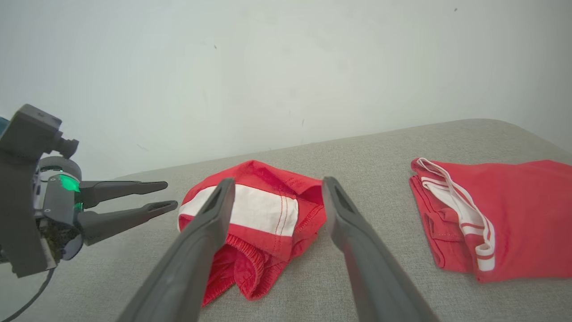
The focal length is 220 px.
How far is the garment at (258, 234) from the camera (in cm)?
22.0
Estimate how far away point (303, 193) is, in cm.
22.5
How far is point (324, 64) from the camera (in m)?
0.54
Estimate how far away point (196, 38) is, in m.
0.54
